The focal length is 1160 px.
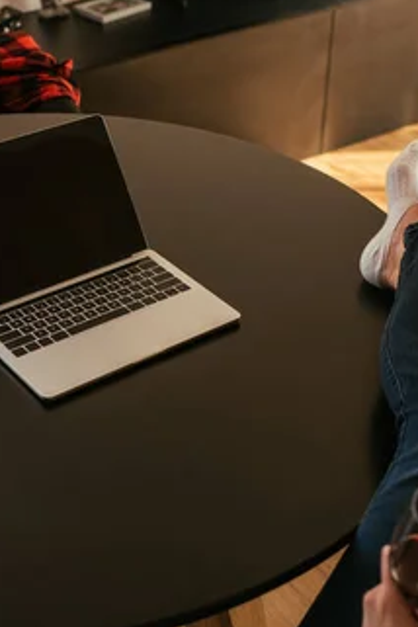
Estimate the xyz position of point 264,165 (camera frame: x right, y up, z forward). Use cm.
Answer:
(9, 23, 178)

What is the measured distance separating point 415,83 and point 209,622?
243 centimetres

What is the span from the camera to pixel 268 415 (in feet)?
4.15

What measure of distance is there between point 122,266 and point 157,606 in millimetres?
545

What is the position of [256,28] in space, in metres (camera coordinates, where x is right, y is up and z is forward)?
(0.13, 0.76, 3.11)

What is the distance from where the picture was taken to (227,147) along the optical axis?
183 cm

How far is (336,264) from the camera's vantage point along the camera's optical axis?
1.54m

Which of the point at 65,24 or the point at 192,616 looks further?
the point at 65,24

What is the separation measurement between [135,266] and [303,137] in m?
2.00

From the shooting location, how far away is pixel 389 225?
5.18 feet

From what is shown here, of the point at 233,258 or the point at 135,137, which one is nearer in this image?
the point at 233,258

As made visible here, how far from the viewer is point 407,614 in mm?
944

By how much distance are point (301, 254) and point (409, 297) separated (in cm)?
21

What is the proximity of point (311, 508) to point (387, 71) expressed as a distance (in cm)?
254

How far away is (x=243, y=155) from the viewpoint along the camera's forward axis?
1.81 meters

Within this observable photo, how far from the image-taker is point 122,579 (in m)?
1.08

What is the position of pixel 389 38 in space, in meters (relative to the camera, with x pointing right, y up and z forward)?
(0.53, 0.81, 3.42)

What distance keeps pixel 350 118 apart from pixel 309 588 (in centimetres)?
182

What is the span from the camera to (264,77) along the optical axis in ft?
10.5

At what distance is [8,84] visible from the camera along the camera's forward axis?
2.41m

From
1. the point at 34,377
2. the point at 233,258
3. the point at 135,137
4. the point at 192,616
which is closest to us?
the point at 192,616

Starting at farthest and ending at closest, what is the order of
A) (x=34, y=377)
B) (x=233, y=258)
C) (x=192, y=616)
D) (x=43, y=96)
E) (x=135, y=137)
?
(x=43, y=96) > (x=135, y=137) > (x=233, y=258) > (x=34, y=377) > (x=192, y=616)

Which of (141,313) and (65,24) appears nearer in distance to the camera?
(141,313)
